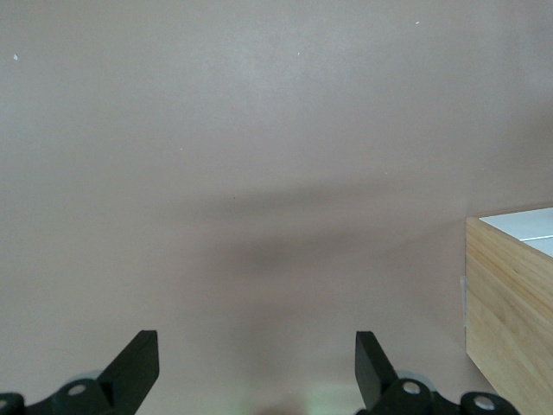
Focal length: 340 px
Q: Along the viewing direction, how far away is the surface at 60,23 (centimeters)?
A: 46.4 centimeters.
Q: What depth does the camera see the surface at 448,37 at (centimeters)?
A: 45.7 centimeters.
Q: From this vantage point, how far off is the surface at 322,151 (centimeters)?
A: 50.2 centimeters.
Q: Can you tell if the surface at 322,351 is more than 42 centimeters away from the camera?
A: Yep.
